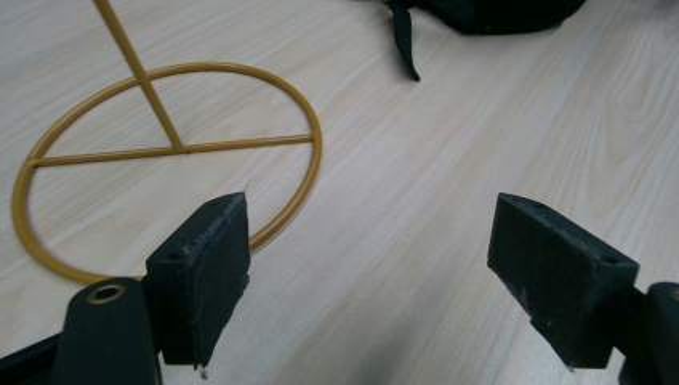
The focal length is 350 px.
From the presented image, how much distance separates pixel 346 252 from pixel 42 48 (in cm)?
28.1

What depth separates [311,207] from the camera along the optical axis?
0.568ft

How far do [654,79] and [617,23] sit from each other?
73 millimetres

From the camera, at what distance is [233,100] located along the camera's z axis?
0.221 meters

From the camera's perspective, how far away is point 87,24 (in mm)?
278

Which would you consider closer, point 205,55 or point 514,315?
point 514,315

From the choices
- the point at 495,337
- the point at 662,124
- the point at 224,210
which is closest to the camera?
the point at 224,210

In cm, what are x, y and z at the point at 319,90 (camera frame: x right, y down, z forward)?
(-1.3, -6.6, 22.6)

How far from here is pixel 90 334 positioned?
0.054 metres

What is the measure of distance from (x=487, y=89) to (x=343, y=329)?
17.8 cm

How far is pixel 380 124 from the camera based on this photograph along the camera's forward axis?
20.8 centimetres

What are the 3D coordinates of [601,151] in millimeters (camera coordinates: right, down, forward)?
(146, -23, 193)

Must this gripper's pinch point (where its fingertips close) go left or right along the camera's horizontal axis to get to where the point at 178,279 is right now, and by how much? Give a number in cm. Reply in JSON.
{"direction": "left", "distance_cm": 4.0}

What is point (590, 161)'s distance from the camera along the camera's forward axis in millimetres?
189

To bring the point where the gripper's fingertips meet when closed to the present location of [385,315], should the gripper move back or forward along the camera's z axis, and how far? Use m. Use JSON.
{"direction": "forward", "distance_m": 0.028}

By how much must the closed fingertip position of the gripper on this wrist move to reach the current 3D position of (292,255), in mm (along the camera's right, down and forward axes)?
(-31, 21, 45)

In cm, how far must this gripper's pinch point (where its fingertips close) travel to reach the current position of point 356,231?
5.3

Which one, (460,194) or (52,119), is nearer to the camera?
(460,194)

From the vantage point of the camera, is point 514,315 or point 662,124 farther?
point 662,124

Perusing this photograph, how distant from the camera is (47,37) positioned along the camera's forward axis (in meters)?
0.268

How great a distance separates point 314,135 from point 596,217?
5.87 inches

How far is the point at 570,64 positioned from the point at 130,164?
0.290 metres

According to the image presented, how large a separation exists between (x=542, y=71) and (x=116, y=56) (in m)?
0.303

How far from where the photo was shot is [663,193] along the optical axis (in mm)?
176

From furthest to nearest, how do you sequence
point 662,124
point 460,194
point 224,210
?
point 662,124, point 460,194, point 224,210

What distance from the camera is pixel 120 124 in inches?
8.23

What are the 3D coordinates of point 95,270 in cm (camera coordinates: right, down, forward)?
(-10.9, 3.5, 15.4)
